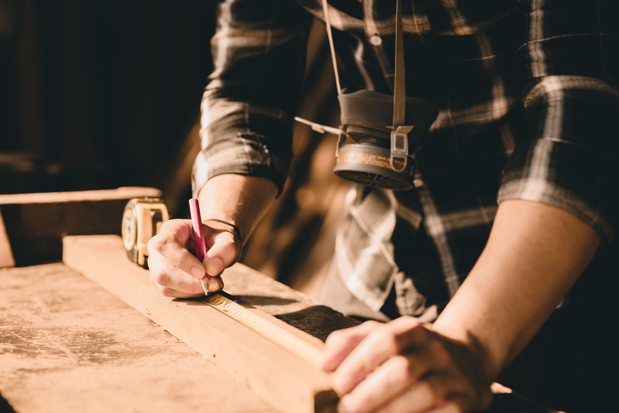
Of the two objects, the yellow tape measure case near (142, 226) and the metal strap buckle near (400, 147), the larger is the yellow tape measure case.
